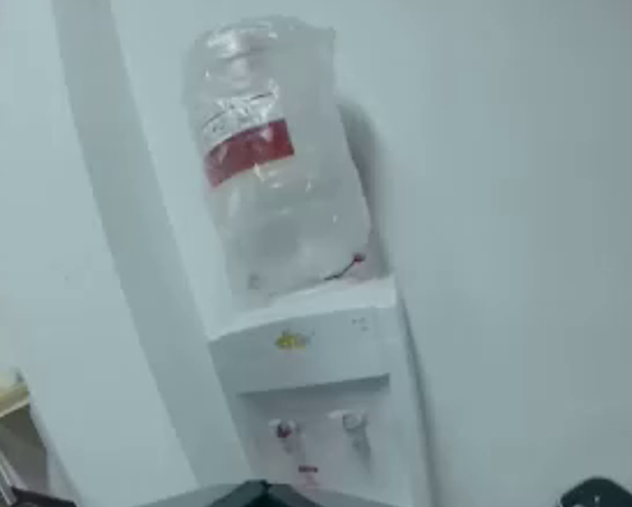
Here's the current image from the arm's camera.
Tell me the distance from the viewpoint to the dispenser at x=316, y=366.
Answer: 47.9 cm.
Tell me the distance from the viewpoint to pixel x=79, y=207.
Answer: 64.8 cm.
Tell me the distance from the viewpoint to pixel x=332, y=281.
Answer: 56.8 cm.
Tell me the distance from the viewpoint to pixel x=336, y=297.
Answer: 52.0 cm.
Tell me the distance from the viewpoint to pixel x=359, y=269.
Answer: 58.5 cm.
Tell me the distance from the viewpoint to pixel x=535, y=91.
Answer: 66.9 cm.
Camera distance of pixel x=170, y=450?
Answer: 66.3 cm from the camera.
